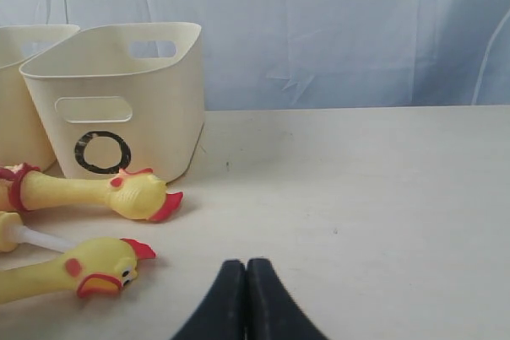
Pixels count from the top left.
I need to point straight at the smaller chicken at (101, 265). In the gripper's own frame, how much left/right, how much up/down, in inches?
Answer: left 4.5; down 4.5
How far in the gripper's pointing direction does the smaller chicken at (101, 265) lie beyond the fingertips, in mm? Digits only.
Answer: 195
